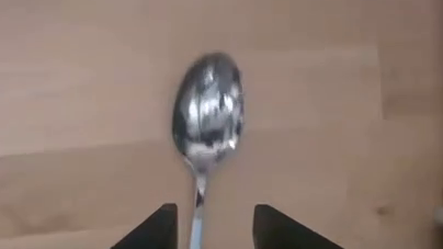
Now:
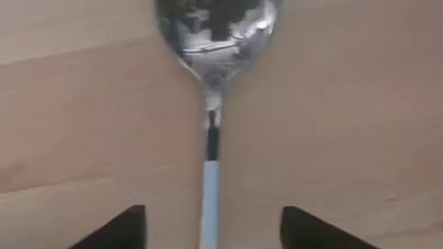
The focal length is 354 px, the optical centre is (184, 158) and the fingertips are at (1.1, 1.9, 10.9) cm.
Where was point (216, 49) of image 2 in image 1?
[205, 154]
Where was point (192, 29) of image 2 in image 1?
[192, 141]
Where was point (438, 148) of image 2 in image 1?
[337, 219]
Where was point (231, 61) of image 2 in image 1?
[213, 161]
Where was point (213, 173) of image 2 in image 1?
[198, 228]
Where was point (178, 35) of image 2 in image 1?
[184, 144]
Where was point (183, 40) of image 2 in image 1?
[187, 147]
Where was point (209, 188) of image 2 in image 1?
[195, 237]
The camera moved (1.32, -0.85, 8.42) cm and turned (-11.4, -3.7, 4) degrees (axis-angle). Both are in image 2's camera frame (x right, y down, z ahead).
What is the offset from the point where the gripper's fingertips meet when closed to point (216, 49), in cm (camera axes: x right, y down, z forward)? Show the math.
Match in image 1: (205, 154)
Lens distortion: small
Corrected for the turn = (205, 154) rotated by (11.4, 3.7, -4) degrees = (226, 80)
Parallax in y = 80 - 49 = 31 px
Pixels from centre = 80 - 158 = -78 px
Depth = (focal length * move down - pixels from centre * move ahead) / parallax = (354 * (-0.85) - (-78) * 8.42) / 31 = (-300.9 - (-656.76)) / 31 = 355.86 / 31 = 11.5 cm
Right of the camera = (x - centre x) * depth / focal length = (216 - 184) * 11.5 / 354 = 1.0 cm
Down from the camera = (y - centre y) * depth / focal length = (49 - 158) * 11.5 / 354 = -3.5 cm
From the fingertips = (right, down, depth) - fingertips = (1.0, -3.5, 11.5) - (1.1, 1.9, 10.9) = (-0.1, -5.4, 0.6) cm
If I closed now, would that point be between the fingertips? no
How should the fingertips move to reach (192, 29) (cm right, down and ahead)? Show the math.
Match in image 1: (192, 141)
Lens distortion: small
Corrected for the turn = (192, 141) rotated by (11.4, 3.7, -4) degrees = (212, 67)
Parallax in y = 67 - 29 = 38 px
Pixels from centre = 67 - 158 = -91 px
Depth = (focal length * move down - pixels from centre * move ahead) / parallax = (354 * (-0.85) - (-91) * 8.42) / 38 = (-300.9 - (-766.22)) / 38 = 465.32 / 38 = 12.2 cm
Right of the camera = (x - centre x) * depth / focal length = (192 - 184) * 12.2 / 354 = 0.3 cm
Down from the camera = (y - centre y) * depth / focal length = (29 - 158) * 12.2 / 354 = -4.4 cm
From the fingertips = (right, down, depth) - fingertips = (0.3, -4.4, 12.2) - (1.1, 1.9, 10.9) = (-0.8, -6.3, 1.3) cm
If I closed now, would that point be between the fingertips? no
